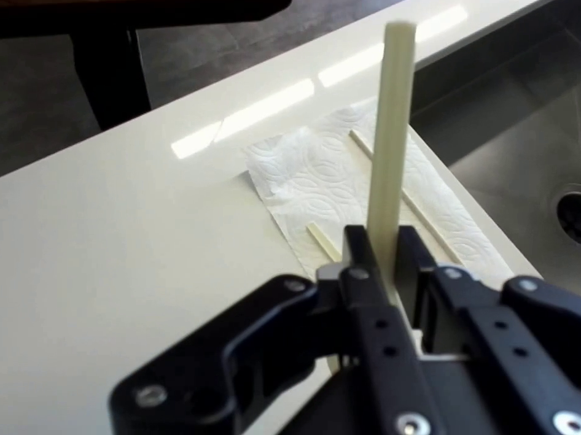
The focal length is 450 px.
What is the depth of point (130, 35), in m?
0.69
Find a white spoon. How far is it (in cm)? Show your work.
Location: (390, 144)
Endpoints: (371, 161), (404, 163)
Size in pixels = sqrt((404 - 371)**2 + (163 - 161)**2) = 33 px
True size ~ 1.1 cm
Depth = focal length * true size / size in pixels = 450 * 1.1 / 33 = 15.0 cm
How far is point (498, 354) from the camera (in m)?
0.09
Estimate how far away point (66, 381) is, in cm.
33.8
